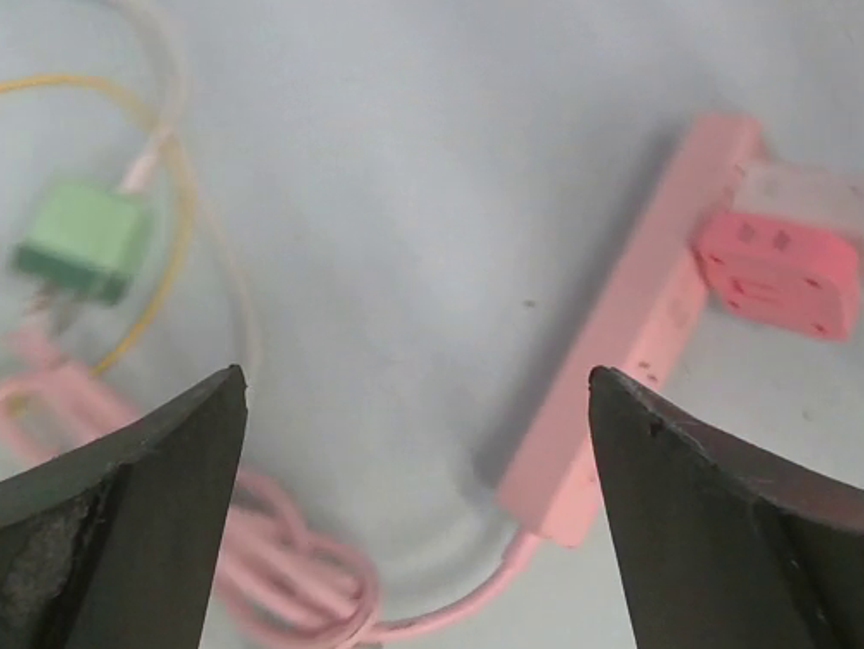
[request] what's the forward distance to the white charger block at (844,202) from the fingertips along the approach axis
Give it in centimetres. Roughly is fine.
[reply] Estimated 11 cm.
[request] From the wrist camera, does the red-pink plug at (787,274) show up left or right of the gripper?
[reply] Looks like right.
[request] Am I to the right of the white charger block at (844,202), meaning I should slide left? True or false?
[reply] False
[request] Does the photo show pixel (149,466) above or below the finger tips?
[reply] In the photo, pixel (149,466) is below the finger tips.
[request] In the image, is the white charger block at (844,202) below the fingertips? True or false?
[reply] False.
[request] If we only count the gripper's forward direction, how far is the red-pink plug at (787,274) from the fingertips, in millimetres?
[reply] 86 mm or so.
